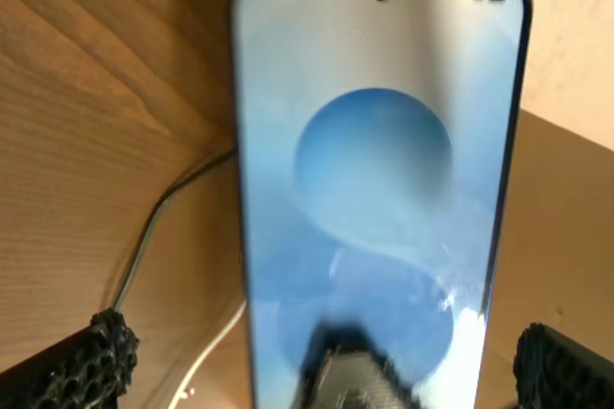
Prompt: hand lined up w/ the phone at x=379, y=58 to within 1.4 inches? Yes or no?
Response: No

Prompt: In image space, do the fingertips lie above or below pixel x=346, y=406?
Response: Above

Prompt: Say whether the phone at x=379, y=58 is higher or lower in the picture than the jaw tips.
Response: Higher

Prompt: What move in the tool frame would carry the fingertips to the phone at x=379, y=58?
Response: Right 0.6 inches, up 2.2 inches and forward 1.6 inches

